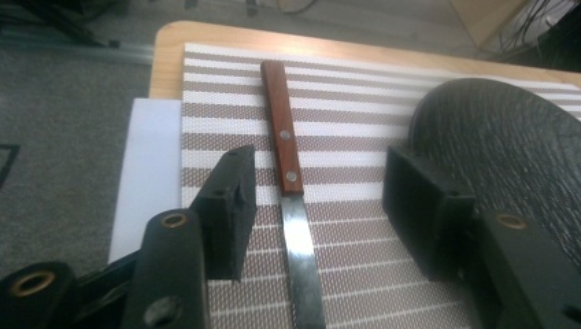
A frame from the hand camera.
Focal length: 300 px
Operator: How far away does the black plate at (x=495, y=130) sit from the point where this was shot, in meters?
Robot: ~0.23 m.
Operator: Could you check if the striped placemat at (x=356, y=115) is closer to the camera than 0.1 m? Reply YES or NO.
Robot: NO.
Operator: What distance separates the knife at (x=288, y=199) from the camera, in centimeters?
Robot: ~17 cm.
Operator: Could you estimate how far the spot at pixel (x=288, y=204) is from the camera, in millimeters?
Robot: ~164 mm.
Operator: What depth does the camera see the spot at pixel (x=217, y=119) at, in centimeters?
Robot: ~18 cm.
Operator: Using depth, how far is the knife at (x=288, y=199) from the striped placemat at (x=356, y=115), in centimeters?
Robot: ~9 cm.
